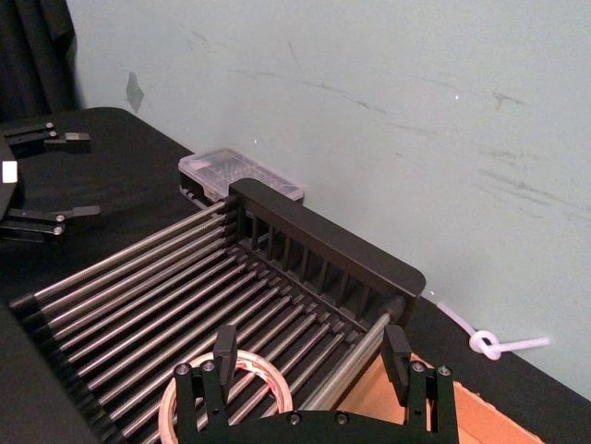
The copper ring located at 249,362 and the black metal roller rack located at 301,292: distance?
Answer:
3.8 in
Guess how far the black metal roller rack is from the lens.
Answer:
14.4 in
